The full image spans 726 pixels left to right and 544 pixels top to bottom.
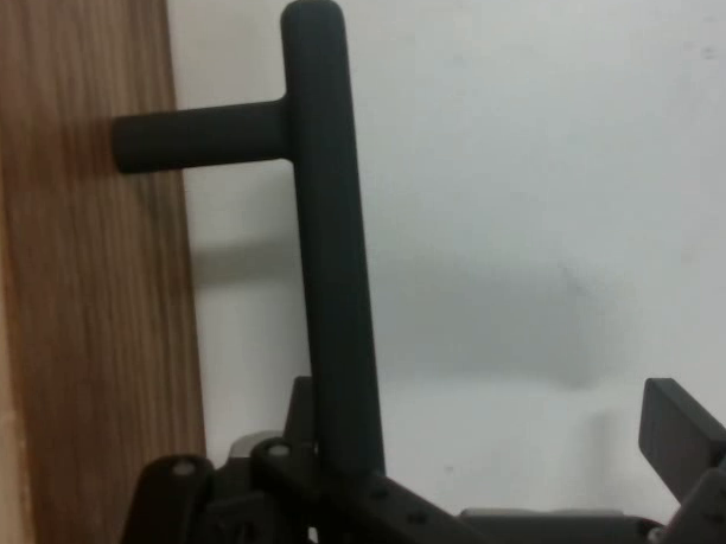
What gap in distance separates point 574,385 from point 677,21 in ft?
0.399

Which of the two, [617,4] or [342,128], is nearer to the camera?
[342,128]

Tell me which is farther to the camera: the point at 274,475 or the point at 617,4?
the point at 617,4

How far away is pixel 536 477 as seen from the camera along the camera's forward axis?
23.2cm

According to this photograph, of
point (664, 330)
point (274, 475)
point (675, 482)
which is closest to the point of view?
point (274, 475)

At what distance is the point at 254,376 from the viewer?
0.240 meters

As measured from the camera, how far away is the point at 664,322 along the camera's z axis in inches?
9.07

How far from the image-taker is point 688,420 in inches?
5.90

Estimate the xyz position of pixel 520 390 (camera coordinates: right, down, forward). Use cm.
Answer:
(5.1, 3.8, 23.3)

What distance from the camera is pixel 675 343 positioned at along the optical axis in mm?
230

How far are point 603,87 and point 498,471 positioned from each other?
129 mm

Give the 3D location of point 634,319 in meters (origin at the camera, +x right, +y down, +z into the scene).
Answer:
(0.086, 0.015, 0.231)

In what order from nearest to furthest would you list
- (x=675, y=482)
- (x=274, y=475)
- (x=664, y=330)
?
(x=274, y=475) → (x=675, y=482) → (x=664, y=330)

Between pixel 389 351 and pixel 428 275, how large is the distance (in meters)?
0.028

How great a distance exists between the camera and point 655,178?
231mm

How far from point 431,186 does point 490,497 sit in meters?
0.103

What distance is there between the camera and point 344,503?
0.109 m

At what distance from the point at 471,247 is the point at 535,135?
0.137ft

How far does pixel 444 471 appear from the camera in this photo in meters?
0.234

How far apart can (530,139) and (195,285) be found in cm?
12.1

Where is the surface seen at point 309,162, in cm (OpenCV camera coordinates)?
(-1.0, -2.1, 13.5)

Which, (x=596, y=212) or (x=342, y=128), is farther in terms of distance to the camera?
(x=596, y=212)

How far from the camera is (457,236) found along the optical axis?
0.772 feet
